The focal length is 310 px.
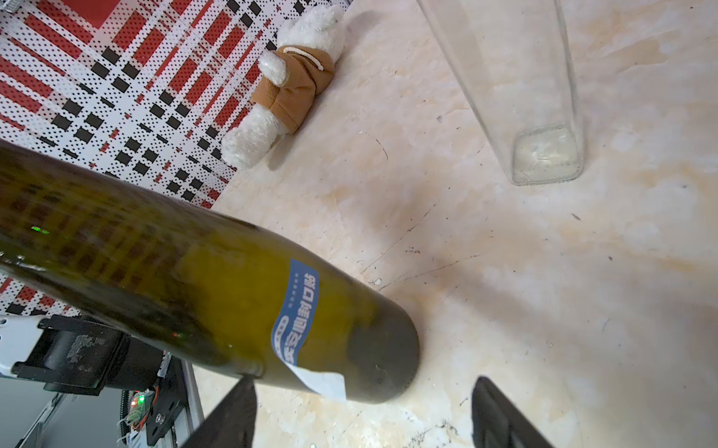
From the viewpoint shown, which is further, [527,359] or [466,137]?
[466,137]

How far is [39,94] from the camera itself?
1.752 feet

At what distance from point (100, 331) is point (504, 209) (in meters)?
0.492

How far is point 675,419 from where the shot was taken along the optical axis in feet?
0.518

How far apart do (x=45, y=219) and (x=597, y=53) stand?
0.386 m

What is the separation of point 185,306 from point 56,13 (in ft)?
2.218

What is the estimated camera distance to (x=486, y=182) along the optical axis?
0.283 metres

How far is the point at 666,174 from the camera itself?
8.02 inches

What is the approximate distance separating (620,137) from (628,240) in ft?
0.258

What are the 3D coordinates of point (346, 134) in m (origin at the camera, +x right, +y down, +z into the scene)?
(-0.018, -0.125, 0.465)

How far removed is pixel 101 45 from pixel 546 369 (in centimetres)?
78.6

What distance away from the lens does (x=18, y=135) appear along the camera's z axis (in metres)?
0.536

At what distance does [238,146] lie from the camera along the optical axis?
1.645 ft

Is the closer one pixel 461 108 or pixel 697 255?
pixel 697 255

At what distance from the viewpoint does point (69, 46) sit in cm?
53.6

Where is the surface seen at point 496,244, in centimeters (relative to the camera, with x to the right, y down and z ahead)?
(11.1, 1.5, 25.3)

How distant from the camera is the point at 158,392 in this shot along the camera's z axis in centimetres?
44.4

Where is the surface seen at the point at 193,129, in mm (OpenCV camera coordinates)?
(-361, -194, 682)

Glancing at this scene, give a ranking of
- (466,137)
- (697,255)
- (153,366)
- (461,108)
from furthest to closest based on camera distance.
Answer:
(153,366)
(461,108)
(466,137)
(697,255)

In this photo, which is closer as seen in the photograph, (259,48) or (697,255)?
(697,255)

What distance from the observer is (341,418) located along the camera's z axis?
268 mm

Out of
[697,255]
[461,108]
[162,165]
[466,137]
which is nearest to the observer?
[697,255]

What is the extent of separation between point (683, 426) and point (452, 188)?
207 mm
